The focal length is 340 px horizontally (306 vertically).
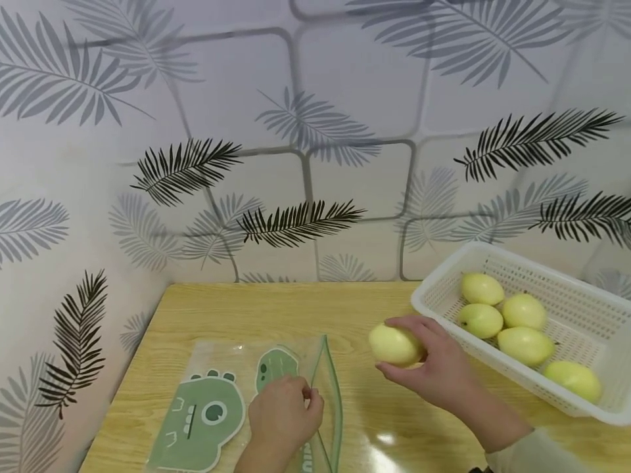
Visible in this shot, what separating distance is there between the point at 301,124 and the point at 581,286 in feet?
2.038

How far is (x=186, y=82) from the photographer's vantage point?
1.636ft

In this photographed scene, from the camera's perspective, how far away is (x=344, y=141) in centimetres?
58.4

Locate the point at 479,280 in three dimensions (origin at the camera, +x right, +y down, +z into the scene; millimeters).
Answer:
(346, 103, 738)

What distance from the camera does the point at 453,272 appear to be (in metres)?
0.755

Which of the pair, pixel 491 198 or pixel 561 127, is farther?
pixel 491 198

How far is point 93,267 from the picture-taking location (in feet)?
2.001

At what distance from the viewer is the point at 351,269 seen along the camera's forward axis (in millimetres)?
821

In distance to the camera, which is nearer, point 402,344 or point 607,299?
point 402,344

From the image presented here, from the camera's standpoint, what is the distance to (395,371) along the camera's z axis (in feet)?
1.518

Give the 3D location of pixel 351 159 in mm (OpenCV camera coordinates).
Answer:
(64, -152, 611)

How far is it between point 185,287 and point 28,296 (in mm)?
399

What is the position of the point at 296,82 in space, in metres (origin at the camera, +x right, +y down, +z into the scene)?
(-0.029, -0.258, 0.514)

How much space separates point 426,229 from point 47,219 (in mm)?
699

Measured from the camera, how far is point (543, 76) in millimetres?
513

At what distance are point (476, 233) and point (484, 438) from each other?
478mm

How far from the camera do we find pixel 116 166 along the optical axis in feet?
1.950

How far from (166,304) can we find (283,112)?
22.93 inches

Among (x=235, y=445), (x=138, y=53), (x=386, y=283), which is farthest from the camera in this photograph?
(x=386, y=283)

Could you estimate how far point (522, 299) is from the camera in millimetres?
685

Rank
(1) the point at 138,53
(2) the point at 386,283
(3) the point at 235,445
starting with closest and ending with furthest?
(1) the point at 138,53 < (3) the point at 235,445 < (2) the point at 386,283

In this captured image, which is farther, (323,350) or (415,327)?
(323,350)

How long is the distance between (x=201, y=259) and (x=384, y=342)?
49.2 cm
